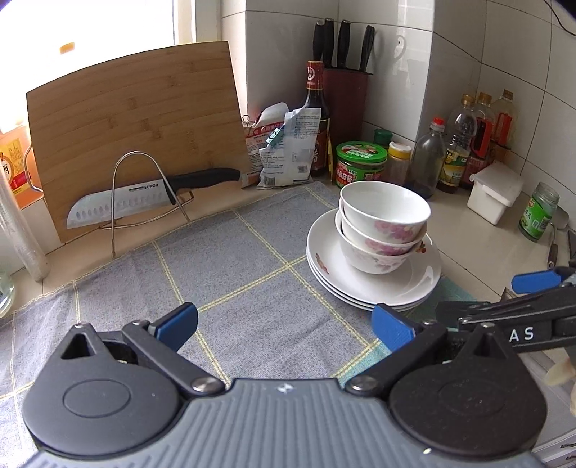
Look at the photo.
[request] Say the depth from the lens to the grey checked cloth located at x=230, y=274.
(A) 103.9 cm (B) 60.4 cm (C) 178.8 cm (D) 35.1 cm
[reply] D
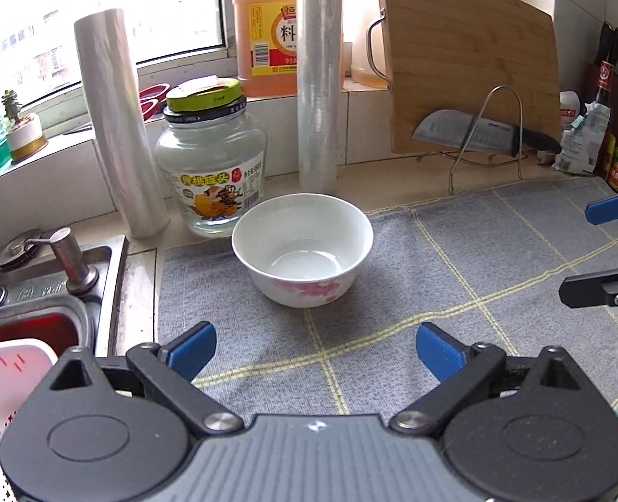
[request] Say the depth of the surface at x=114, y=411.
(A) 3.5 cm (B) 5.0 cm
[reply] B
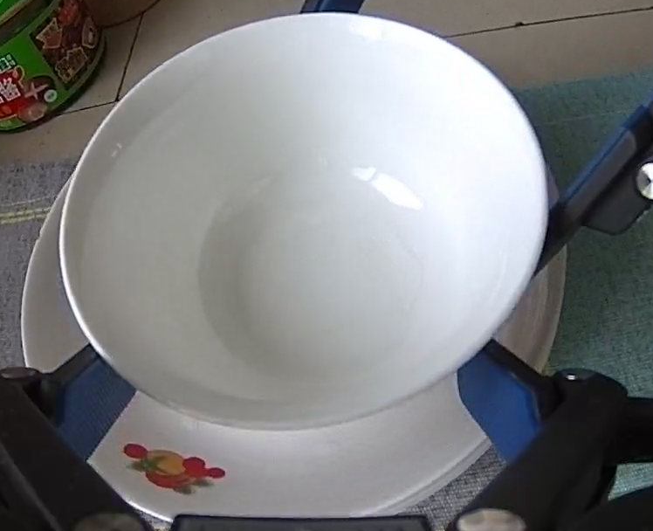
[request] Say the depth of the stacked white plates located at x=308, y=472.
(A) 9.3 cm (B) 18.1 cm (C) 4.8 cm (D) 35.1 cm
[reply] B
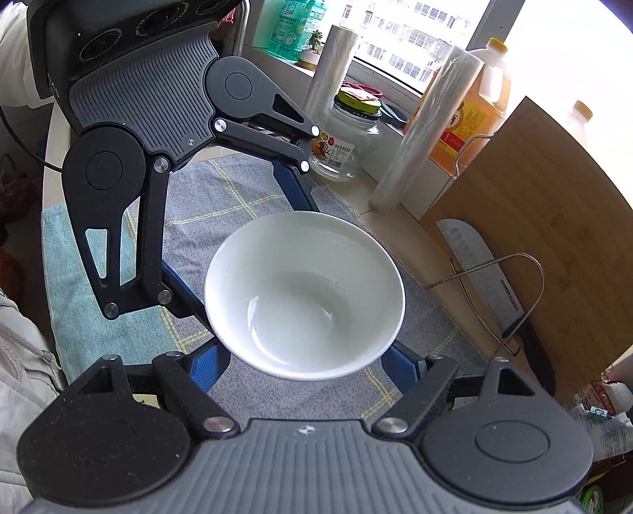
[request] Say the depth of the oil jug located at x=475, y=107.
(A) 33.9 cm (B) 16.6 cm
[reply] A
